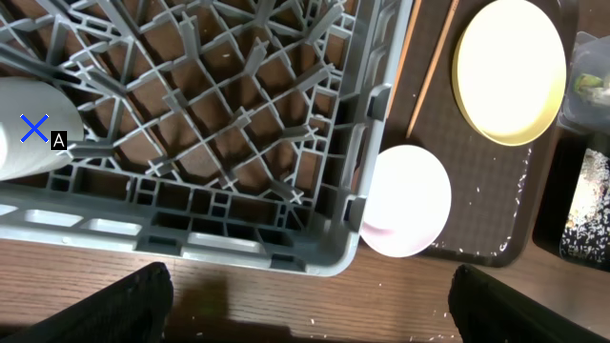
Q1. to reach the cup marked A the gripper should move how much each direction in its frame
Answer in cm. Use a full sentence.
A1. From the current fingertip position, the cup marked A is reached by moving 18.3 centimetres to the left, 0.8 centimetres up and 12.6 centimetres forward.

